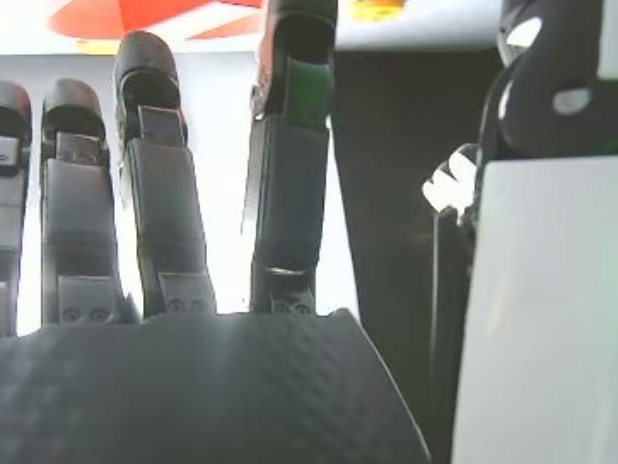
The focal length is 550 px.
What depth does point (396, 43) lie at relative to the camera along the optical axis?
0.582 m

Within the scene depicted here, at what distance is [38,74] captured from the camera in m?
0.422

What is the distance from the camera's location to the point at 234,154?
530 millimetres

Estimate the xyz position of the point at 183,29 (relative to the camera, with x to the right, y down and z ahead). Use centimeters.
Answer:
(-5.7, -9.1, 25.3)

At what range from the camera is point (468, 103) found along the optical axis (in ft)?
2.430

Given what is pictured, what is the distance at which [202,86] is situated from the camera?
50.7 cm

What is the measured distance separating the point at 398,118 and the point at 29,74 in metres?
0.406

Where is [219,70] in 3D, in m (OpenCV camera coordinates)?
(-0.083, -0.148, 0.516)

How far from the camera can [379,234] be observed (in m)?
0.671

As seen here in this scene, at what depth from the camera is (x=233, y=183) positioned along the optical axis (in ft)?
1.741

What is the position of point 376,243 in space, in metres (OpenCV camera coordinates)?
(0.082, 0.014, 0.671)

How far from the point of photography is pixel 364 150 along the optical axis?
643 millimetres

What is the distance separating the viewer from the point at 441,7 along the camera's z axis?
1.457 ft
